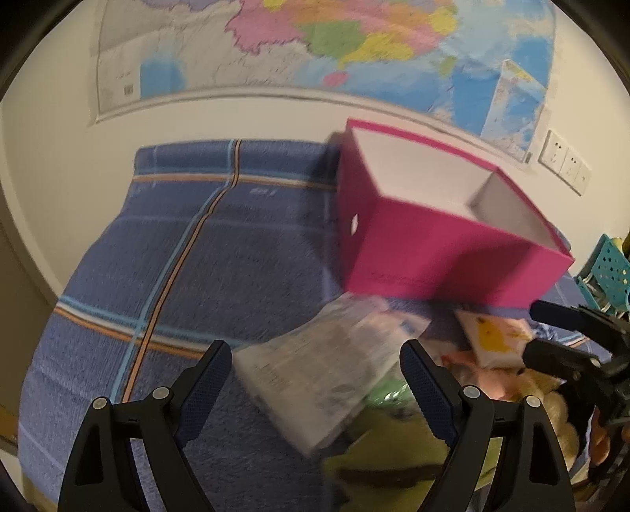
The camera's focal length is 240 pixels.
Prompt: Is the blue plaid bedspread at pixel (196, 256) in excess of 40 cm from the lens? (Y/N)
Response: N

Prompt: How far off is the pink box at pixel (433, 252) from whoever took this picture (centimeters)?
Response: 18.1

